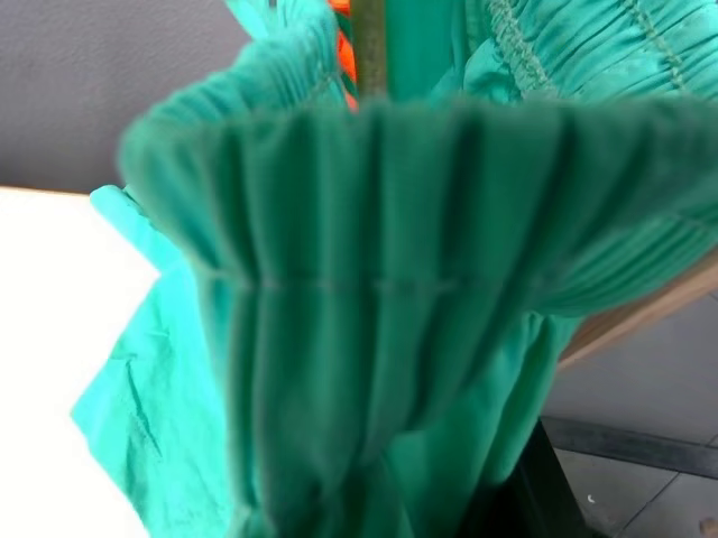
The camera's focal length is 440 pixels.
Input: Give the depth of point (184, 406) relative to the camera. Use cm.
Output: It's about 12.6 centimeters away.
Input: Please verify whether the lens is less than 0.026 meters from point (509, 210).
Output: No
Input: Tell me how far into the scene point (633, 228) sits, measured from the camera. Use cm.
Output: Depth: 6.0 centimeters.
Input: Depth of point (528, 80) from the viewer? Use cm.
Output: The camera is 10.9 centimeters from point (528, 80).
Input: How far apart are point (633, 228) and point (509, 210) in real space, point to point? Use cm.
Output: Best guess: 2.0 centimeters.
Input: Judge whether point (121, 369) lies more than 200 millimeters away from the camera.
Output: No
